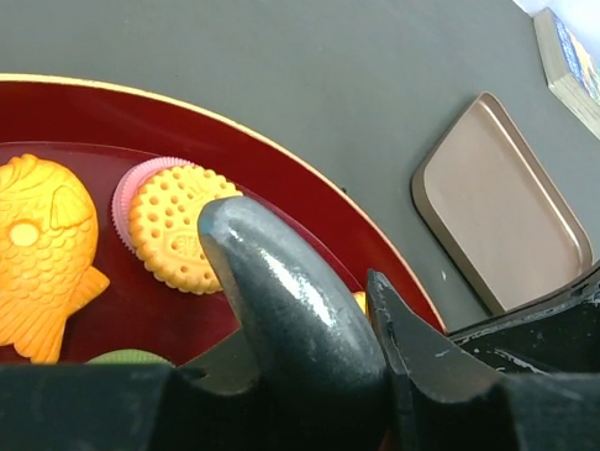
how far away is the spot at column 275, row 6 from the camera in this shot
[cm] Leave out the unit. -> 28.3
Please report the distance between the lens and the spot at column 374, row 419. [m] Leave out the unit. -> 0.076
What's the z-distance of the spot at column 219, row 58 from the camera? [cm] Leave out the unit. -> 24.1
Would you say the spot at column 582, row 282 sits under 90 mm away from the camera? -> no
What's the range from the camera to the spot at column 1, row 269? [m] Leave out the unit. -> 0.140
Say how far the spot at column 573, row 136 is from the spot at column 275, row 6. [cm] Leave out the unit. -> 42.9
